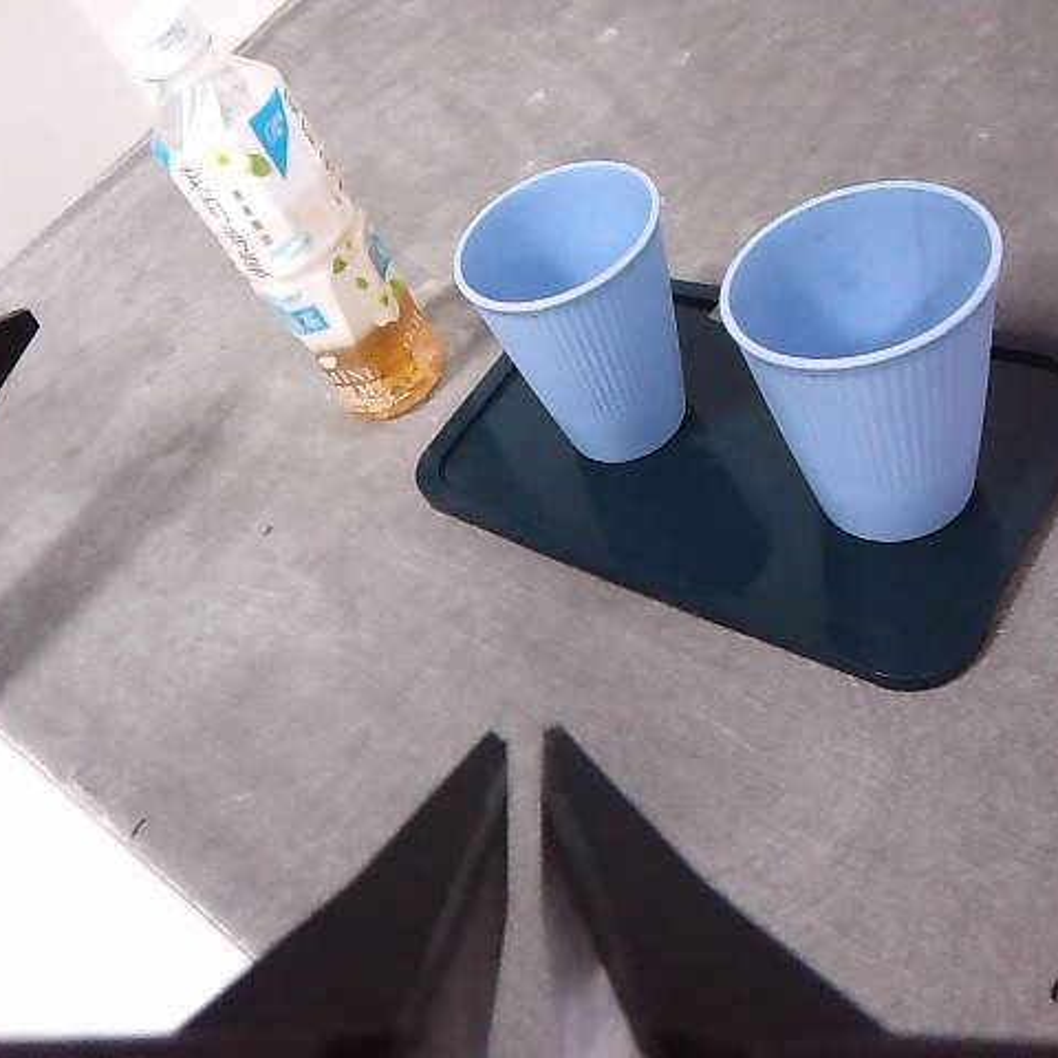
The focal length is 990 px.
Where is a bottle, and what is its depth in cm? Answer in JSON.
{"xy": [234, 144], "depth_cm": 40.0}
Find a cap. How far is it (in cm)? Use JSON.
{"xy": [162, 34], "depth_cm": 38.1}
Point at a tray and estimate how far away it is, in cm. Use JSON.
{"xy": [710, 523], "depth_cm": 40.7}
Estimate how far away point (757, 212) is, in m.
0.517
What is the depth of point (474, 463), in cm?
48.1
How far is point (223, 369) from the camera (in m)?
0.620
